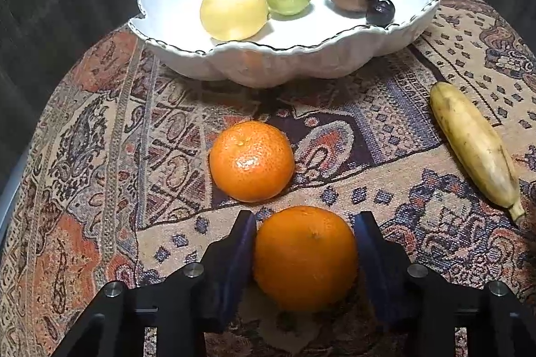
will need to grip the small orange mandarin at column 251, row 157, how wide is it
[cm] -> 4 centimeters
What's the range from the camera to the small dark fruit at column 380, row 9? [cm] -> 22 centimeters
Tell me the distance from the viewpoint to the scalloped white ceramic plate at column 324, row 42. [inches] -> 5 inches
